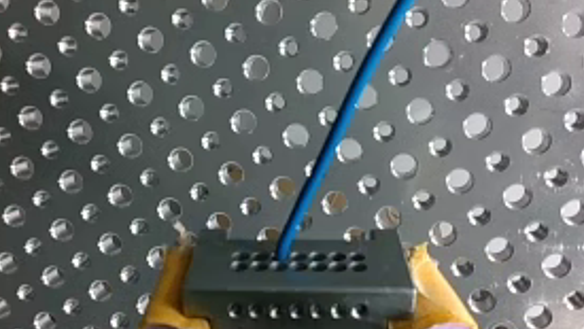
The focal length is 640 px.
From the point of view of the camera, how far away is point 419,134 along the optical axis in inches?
8.87

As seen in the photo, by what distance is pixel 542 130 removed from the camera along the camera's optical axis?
0.219 m

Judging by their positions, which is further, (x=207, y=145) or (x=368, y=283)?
(x=207, y=145)

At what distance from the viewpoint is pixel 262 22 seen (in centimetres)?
22.7

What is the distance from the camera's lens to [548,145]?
0.220 meters

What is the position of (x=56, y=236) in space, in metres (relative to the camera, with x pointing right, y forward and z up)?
(-0.093, 0.252, -0.028)

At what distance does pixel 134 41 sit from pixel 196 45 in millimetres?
23

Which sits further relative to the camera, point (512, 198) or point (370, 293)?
point (512, 198)

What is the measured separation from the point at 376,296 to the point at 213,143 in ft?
0.466

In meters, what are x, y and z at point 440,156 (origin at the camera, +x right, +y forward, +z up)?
(0.052, 0.226, 0.003)

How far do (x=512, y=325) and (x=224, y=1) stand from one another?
0.156 metres

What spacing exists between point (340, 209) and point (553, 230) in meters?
0.074

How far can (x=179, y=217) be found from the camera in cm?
24.3

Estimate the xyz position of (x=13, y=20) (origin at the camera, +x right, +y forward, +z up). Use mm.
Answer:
(-103, 239, 53)

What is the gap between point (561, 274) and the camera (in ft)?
0.746

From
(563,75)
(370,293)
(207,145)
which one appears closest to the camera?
(370,293)

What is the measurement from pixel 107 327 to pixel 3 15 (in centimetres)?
12.6

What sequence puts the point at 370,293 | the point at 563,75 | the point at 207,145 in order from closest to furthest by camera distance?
the point at 370,293, the point at 563,75, the point at 207,145

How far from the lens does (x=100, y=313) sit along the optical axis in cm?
25.4

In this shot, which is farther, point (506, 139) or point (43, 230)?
point (43, 230)

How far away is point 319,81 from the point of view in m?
0.227

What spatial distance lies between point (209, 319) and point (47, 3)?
169 millimetres

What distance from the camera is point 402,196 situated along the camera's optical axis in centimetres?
23.0
